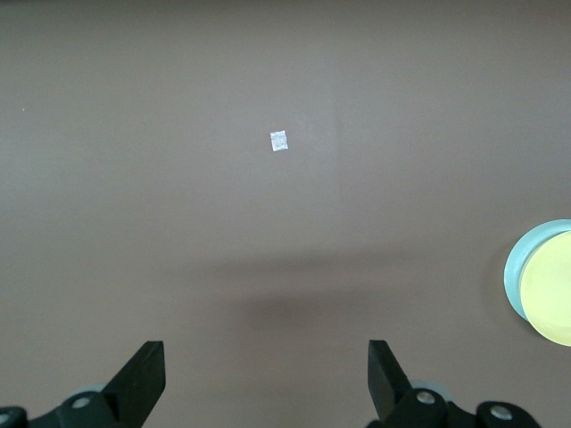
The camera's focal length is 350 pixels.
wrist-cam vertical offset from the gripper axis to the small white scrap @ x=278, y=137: up 15.5 cm
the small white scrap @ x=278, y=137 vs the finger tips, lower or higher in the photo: higher
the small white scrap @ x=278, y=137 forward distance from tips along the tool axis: 39.8 cm
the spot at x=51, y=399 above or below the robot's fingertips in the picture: below
